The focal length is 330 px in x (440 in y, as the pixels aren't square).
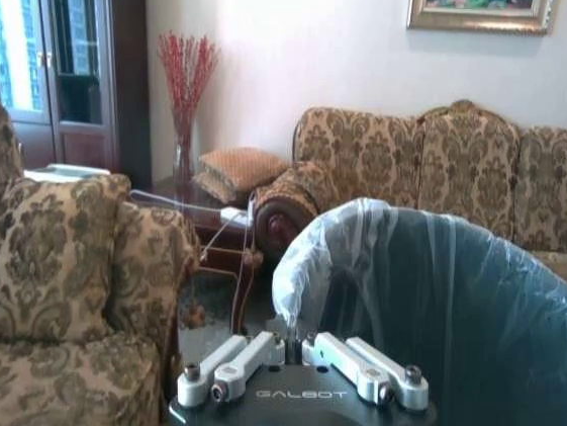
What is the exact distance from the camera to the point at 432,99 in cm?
213.1

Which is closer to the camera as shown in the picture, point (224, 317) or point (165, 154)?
point (224, 317)

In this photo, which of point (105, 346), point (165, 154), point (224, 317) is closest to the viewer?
point (105, 346)

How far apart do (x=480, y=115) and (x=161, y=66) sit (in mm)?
2092

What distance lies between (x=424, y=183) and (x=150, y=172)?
1891mm

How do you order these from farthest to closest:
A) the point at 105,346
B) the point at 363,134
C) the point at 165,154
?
the point at 165,154 → the point at 363,134 → the point at 105,346

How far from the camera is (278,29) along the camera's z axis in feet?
7.173

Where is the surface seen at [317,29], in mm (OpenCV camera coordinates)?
(223, -896, 2155)

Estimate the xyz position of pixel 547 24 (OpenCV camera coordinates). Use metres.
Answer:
(1.547, -0.827, 1.973)

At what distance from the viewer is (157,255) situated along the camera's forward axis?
3.313 feet

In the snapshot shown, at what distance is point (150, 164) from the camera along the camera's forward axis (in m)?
2.425

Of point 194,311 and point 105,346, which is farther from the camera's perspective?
point 194,311

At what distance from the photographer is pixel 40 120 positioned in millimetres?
2086

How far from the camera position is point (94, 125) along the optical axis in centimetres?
203.9

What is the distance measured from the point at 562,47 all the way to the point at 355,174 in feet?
4.447

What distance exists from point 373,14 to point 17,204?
200.3 centimetres

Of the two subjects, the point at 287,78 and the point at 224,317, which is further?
the point at 287,78

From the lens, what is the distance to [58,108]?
2.052 meters

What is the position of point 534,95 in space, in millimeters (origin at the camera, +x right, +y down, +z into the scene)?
(1534, -538, 2049)

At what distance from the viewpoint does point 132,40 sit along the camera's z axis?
2129mm

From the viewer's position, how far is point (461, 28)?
6.714 feet

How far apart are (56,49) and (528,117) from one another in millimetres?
2943

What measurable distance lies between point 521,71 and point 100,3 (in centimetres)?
254.0
